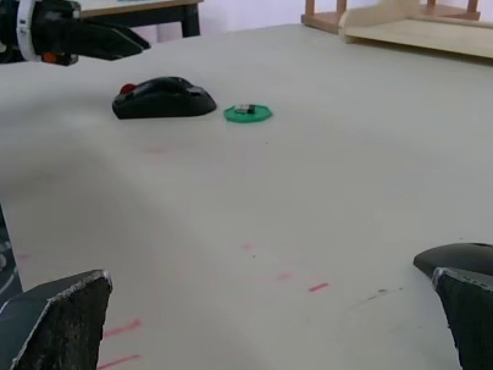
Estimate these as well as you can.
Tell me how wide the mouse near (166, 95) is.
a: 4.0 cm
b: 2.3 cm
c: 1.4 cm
a: 4.0 cm

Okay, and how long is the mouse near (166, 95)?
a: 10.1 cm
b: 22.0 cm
a: 10.1 cm

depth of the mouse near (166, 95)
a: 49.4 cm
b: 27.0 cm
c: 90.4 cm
a: 49.4 cm

